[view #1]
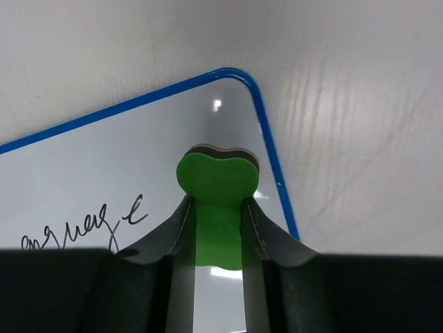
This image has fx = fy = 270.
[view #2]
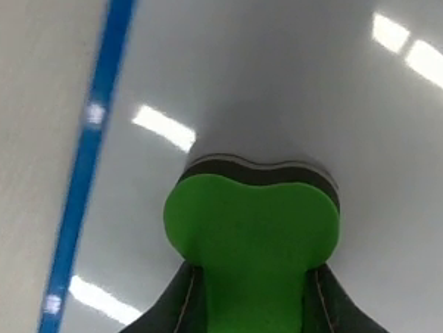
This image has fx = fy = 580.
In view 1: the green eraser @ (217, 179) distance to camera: 14 cm
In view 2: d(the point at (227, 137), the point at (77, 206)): 5 cm
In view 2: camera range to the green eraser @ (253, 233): 13 cm
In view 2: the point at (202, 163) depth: 14 cm
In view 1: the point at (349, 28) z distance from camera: 15 cm
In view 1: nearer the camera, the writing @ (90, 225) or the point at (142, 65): The point at (142, 65)
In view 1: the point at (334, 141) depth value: 17 cm
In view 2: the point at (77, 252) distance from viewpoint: 16 cm
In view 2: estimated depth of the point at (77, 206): 16 cm
